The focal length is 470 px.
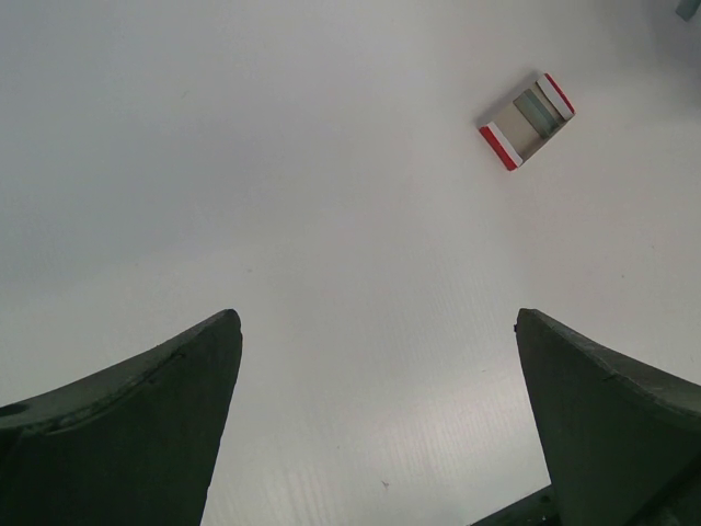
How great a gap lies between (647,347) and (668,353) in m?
0.021

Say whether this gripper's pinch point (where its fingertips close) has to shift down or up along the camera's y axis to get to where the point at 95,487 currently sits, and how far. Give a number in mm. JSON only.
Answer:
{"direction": "down", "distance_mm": 17}

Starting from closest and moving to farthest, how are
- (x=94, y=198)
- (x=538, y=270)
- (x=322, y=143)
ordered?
1. (x=94, y=198)
2. (x=322, y=143)
3. (x=538, y=270)

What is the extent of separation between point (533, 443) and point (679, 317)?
6.26 inches

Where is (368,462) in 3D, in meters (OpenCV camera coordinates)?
(0.012, 0.127, 0.298)

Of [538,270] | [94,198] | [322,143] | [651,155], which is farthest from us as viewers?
[651,155]

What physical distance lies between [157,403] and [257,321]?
0.194m

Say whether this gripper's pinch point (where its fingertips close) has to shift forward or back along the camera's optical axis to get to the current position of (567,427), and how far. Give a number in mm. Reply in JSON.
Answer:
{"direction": "back", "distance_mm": 42}

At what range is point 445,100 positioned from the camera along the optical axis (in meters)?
0.322

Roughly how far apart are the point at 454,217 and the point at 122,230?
20.5cm

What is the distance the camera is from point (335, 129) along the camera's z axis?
1.003 ft

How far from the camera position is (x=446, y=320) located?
314mm

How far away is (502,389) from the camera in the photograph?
319mm

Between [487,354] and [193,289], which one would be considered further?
[487,354]

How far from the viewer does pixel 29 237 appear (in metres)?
0.268

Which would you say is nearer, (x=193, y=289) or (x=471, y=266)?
(x=193, y=289)

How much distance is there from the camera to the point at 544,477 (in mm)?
322

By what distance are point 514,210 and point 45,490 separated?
1.028ft

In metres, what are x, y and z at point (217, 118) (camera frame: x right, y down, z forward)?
(-0.080, -0.087, 0.292)

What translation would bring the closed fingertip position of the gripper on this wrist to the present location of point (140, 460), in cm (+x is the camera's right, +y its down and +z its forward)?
(-4.8, 1.8, -5.9)

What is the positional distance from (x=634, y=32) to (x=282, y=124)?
291 mm

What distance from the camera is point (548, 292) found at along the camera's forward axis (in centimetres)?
33.0

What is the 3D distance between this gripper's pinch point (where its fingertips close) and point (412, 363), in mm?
168

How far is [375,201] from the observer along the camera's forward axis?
308 millimetres

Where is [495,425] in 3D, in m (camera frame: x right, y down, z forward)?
(0.100, 0.112, 0.317)

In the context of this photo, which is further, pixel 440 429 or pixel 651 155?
pixel 651 155

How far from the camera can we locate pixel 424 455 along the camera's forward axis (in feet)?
1.003
